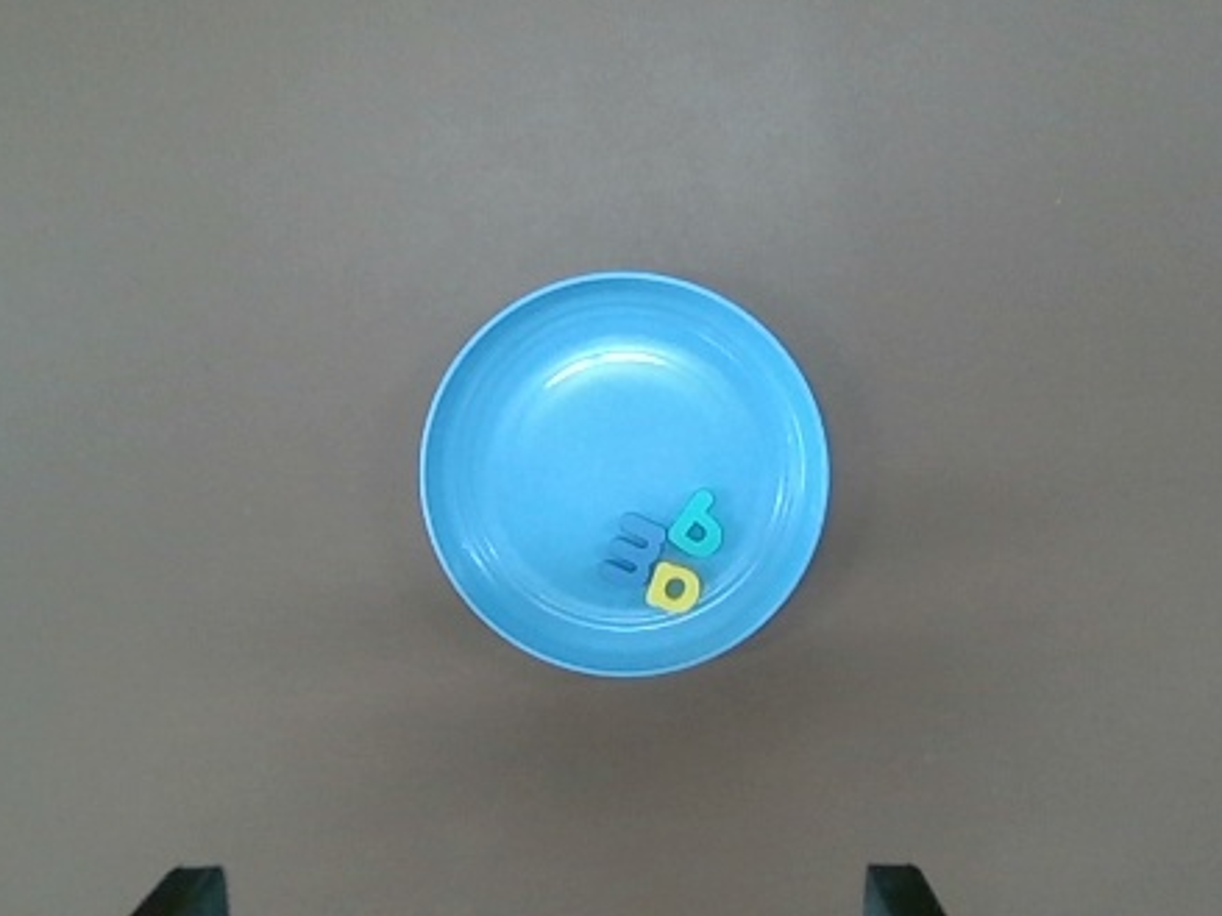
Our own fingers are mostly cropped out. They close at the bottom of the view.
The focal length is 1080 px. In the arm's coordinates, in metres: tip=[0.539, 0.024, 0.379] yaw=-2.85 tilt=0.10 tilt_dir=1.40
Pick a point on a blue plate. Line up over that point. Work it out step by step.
Blue plate: pixel (624, 471)
Going straight down, the gripper lands at: (632, 472)
Gap right in the picture ≈ -0.003 m
Gap up in the picture ≈ 0.001 m
Picture right, in the arm's axes = (cos(yaw), sin(yaw)) = (cos(-2.85), sin(-2.85)) = (-0.958, -0.287)
Picture up, in the arm's axes = (-sin(yaw), cos(yaw)) = (0.287, -0.958)
Move = gap right * picture right + gap up * picture up = -0.003 * (-0.958, -0.287) + 0.001 * (0.287, -0.958) = (0.003, 0.000) m
New position = tip + move = (0.539, 0.024) + (0.003, 0.000) = (0.542, 0.024) m
Length of the move = sqrt(0.003^2 + 0.000^2) = 0.003 m
Lined up before moving (within 0.02 m)? 0.003 < 0.02, so yes
